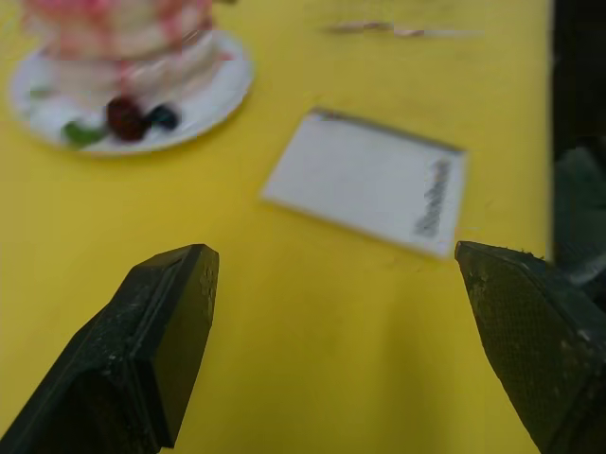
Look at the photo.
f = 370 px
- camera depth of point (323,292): 0.143 m
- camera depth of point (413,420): 0.118 m
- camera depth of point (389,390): 0.123 m
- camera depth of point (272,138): 0.192 m
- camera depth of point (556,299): 0.065 m
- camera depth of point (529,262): 0.076 m
